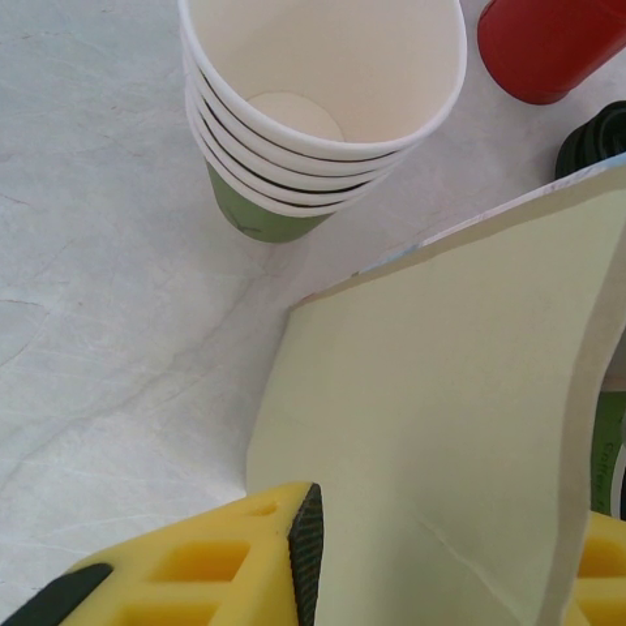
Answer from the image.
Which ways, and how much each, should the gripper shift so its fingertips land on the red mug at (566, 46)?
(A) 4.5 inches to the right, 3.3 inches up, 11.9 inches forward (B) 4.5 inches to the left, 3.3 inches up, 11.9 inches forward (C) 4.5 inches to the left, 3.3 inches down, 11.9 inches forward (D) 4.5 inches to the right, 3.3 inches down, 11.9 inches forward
A
